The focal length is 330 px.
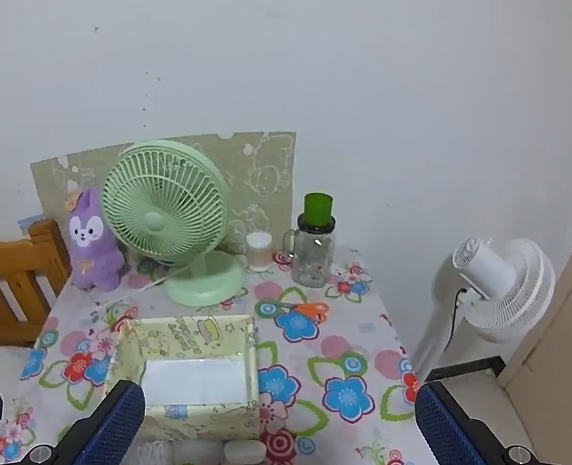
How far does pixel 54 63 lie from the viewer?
47.9 cm

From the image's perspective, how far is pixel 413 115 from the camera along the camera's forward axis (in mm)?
657

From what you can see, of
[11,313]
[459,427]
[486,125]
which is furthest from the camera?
[11,313]

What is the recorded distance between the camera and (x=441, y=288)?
93.1 cm

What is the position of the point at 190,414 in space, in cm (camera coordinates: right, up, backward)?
(-11.0, -20.3, -32.0)

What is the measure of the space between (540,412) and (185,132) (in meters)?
1.616

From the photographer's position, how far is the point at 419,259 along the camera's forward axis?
86.1 cm

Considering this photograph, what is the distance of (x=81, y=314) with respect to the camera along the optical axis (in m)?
0.571

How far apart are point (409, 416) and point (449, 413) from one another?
1.375ft

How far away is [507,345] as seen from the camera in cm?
118.6

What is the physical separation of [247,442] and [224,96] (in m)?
0.590

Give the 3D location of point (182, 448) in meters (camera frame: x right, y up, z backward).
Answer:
(-0.143, -0.287, -0.359)

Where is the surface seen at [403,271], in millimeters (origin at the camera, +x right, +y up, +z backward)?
(329, -100, -874)

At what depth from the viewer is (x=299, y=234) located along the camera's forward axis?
627 mm

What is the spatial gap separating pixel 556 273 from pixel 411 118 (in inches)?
37.73

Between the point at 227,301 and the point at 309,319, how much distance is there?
16.5 cm

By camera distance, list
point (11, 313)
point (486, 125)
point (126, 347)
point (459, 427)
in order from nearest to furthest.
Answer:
point (459, 427), point (126, 347), point (486, 125), point (11, 313)

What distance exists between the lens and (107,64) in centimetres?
51.4

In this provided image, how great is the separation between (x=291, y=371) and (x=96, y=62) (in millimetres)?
680

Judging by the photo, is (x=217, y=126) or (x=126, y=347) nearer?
(x=126, y=347)

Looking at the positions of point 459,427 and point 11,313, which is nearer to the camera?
point 459,427

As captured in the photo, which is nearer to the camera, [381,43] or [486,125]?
[381,43]

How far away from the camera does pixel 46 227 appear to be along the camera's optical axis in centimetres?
61.2
